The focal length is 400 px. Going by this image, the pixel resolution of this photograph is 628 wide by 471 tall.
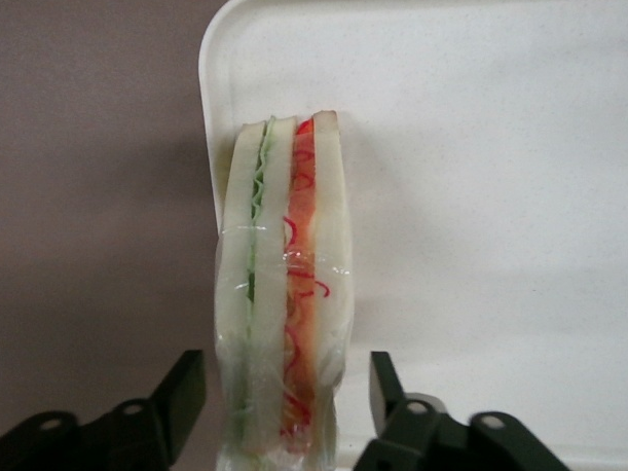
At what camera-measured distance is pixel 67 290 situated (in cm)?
24.1

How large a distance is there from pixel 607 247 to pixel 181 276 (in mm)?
226

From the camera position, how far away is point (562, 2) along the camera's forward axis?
0.17 meters

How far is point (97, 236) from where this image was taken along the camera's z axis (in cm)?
22.7

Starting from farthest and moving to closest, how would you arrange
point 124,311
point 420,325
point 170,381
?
point 124,311
point 420,325
point 170,381

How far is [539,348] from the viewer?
21.8 cm

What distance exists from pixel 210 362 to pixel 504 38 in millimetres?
233

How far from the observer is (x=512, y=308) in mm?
212

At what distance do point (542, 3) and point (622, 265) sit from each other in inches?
5.18

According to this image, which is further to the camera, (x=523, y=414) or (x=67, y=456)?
(x=523, y=414)

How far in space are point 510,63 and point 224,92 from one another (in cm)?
13.0

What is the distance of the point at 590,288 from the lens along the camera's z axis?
0.668ft

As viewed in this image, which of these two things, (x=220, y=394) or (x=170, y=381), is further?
(x=220, y=394)

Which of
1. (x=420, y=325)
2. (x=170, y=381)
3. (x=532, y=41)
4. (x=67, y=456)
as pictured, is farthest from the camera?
(x=420, y=325)

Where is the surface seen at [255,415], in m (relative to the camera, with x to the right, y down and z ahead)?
(-0.019, 0.060, 0.131)

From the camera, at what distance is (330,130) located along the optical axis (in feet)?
0.60

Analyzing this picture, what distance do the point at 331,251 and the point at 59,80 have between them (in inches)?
6.49

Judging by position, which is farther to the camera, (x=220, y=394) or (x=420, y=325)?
(x=220, y=394)

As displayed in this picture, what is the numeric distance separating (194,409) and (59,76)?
0.571 ft

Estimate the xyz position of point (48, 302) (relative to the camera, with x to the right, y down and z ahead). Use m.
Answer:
(-0.164, 0.042, 0.246)

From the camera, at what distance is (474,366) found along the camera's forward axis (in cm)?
22.5

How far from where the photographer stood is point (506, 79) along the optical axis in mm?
176

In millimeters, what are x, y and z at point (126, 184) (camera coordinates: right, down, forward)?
(-100, -27, 214)
